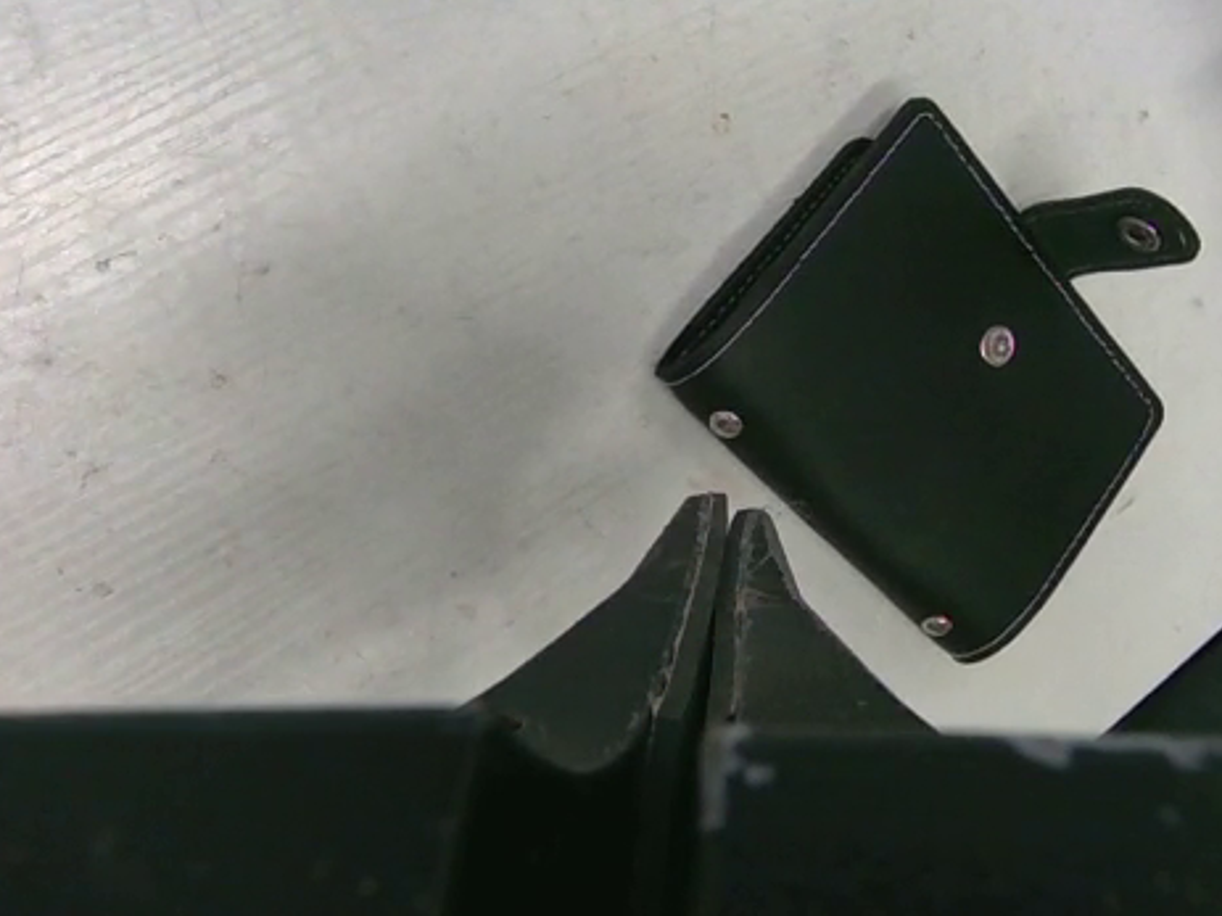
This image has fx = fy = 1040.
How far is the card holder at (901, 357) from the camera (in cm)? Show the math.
True size ≈ 9.2 cm
Opposite edges: (811, 524), (1106, 193)
Size in pixels = √((1106 − 811)² + (524 − 193)²) = 443 px
Distance from the camera = focal length × true size ÷ size in pixels = 1040 × 9.2 ÷ 443 = 21.6 cm
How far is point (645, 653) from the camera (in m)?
0.091
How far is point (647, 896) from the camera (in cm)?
6.2
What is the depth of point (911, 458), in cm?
22.3
